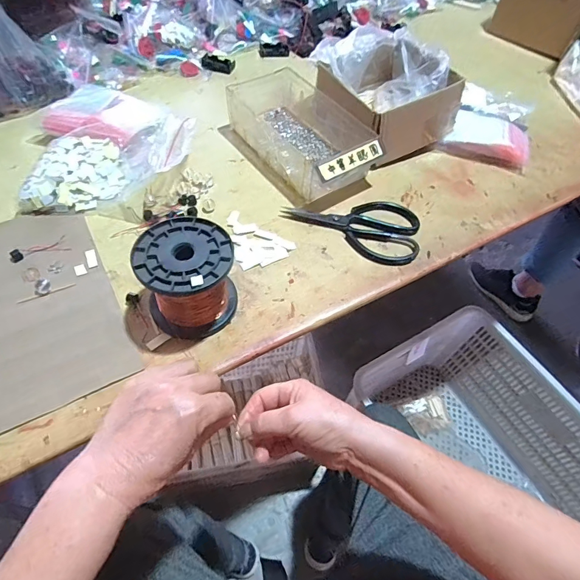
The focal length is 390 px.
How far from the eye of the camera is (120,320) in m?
0.428

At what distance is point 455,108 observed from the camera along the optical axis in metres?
0.615

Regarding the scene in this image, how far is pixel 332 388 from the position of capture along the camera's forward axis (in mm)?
1237

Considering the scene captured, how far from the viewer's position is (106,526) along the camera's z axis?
0.840ft

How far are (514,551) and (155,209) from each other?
0.522 meters

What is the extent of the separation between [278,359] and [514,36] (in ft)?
3.238

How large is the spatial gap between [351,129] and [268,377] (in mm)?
642

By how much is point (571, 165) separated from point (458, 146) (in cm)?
20.0

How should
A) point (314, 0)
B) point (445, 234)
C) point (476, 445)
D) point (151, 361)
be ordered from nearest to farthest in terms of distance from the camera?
point (151, 361)
point (445, 234)
point (314, 0)
point (476, 445)

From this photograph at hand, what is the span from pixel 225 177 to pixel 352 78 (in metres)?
0.277

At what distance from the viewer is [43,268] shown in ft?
1.516

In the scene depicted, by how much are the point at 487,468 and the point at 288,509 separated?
0.553 metres

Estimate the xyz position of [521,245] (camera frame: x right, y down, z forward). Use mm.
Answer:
(931, -179, 1560)

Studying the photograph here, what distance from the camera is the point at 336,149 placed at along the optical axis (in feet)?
2.061

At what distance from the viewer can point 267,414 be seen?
0.354 metres

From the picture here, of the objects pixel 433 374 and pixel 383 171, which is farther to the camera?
pixel 433 374

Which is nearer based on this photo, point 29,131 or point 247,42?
point 29,131

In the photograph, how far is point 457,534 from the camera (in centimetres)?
31.7

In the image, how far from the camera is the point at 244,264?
486 mm

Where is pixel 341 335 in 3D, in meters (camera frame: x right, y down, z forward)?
(0.162, 0.141, 1.211)

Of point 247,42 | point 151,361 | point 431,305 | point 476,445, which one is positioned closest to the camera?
point 151,361

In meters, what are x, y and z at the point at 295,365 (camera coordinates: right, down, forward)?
(0.014, 0.208, 1.067)

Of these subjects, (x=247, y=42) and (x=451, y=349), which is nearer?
(x=247, y=42)
